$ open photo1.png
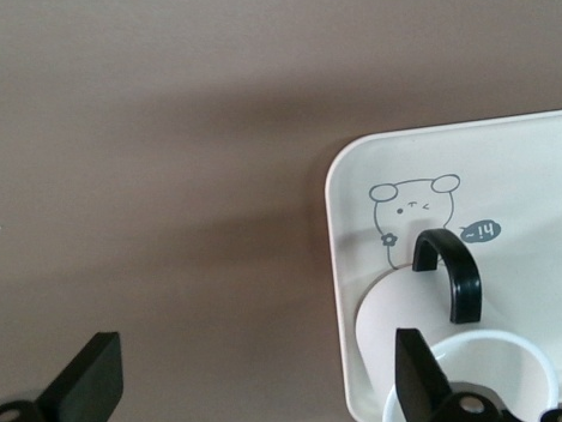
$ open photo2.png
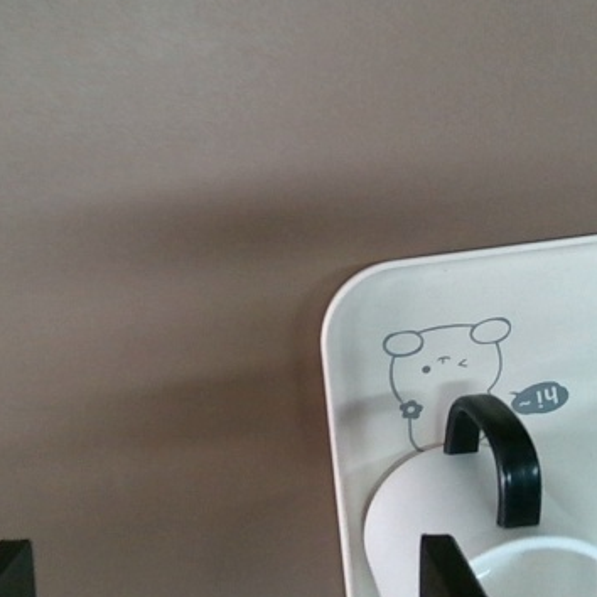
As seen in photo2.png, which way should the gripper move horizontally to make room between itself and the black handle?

left

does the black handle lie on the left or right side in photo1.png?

right

